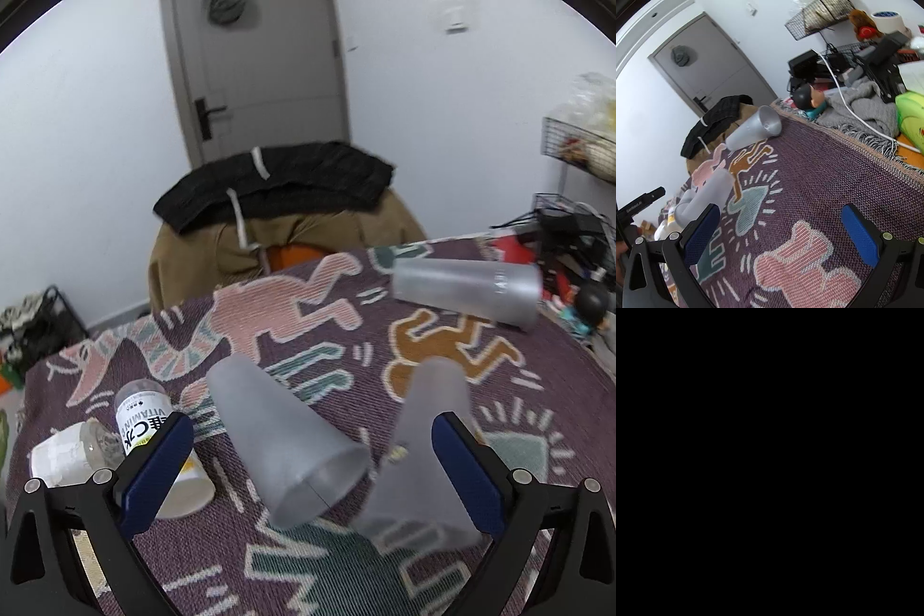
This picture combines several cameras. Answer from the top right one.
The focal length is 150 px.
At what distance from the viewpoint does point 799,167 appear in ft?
0.830

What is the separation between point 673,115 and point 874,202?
1.925m

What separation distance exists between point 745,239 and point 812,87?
1.058 feet

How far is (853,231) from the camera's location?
0.256ft

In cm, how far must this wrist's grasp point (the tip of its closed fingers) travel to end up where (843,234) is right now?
8.6

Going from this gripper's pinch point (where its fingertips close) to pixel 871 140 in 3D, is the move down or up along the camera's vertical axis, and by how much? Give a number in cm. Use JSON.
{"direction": "up", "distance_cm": 6.7}

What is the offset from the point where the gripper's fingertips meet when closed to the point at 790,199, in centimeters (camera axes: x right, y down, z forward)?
(2.1, 2.5, 8.7)

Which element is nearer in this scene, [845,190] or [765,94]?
[845,190]

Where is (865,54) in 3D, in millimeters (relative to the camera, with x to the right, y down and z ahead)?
(178, -198, 189)

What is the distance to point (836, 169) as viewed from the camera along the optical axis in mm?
198

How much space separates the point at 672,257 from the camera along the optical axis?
4.6cm

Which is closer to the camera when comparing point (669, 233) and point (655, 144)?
point (669, 233)

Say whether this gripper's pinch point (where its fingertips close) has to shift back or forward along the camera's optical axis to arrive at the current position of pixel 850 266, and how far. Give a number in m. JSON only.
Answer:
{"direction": "back", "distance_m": 0.026}

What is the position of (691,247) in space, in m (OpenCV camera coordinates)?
(-0.047, 0.053, 0.063)

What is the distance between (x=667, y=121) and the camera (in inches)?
56.83

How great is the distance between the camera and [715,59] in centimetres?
137.6

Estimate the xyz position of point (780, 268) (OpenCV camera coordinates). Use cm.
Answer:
(1.1, 14.5, 14.3)

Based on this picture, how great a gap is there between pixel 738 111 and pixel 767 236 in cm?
56.8

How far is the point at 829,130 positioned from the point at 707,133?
0.667 m

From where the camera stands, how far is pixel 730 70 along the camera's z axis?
1.496 metres

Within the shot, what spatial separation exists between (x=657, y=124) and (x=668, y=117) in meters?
0.180

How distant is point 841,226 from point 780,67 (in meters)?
1.283

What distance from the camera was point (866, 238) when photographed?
6.1cm

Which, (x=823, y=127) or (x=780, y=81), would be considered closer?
(x=823, y=127)

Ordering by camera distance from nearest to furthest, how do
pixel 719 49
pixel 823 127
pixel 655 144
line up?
pixel 823 127 → pixel 719 49 → pixel 655 144

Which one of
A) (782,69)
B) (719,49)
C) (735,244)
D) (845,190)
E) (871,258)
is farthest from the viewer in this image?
(719,49)

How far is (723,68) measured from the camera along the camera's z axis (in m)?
1.454
